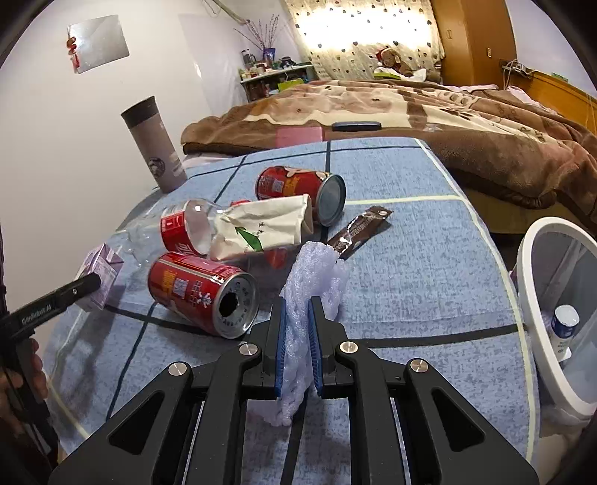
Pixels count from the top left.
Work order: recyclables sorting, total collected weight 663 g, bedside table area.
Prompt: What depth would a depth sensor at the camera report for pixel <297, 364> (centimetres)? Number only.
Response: 10.4

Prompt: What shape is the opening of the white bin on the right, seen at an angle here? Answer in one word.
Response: Oval

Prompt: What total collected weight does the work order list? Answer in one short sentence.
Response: The work order lists a total collected weight of 663 g.

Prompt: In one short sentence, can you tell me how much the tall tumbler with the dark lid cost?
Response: I can't tell what the tumbler cost from a photo.

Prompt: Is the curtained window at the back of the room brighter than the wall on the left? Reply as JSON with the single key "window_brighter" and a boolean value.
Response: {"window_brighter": true}

